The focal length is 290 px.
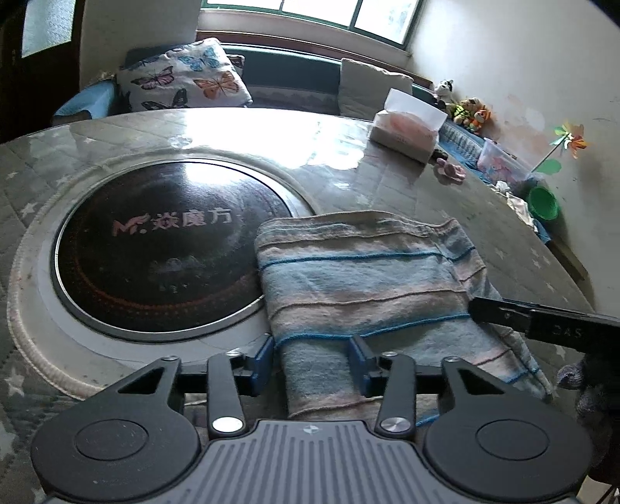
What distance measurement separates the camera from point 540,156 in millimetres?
1329

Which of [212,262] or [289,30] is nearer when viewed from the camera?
[212,262]

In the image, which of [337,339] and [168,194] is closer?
[337,339]

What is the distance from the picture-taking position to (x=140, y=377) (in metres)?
0.08

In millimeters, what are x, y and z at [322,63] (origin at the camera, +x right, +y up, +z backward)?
(61, 1329, -1489)

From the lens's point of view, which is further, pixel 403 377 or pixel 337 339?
pixel 337 339

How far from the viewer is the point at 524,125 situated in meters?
1.38

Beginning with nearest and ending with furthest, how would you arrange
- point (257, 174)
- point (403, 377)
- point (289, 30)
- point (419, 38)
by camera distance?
1. point (403, 377)
2. point (257, 174)
3. point (289, 30)
4. point (419, 38)

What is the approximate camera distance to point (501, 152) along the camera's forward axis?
145.2cm

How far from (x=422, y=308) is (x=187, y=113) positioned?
1.563ft

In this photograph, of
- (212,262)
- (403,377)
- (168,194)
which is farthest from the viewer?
(168,194)

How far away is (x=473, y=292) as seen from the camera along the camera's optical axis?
0.22 metres

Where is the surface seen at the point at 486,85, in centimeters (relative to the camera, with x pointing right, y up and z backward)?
(133.0, 143.8, -157.2)

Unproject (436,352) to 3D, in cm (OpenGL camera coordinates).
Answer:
(8.0, -5.2, -17.0)

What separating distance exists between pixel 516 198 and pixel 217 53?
1.83 meters

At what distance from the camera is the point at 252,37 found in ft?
4.94

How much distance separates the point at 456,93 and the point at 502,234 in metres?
2.23

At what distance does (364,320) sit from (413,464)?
5.09 inches

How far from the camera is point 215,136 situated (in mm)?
362

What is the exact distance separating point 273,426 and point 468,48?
2.74 meters

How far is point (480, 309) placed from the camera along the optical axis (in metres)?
0.19

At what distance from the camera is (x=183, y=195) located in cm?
25.7

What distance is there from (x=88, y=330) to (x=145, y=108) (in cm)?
132.6
